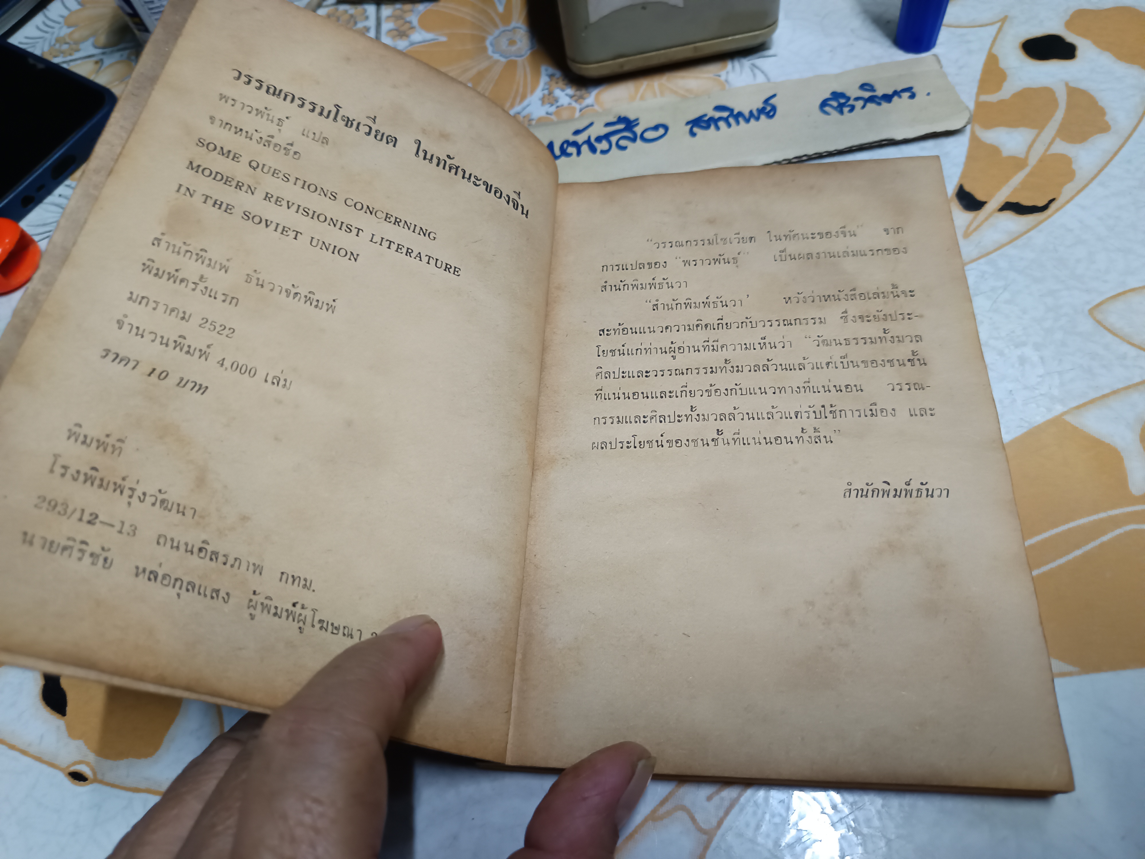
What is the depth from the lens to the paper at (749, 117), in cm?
27.9
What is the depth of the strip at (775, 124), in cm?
27.9
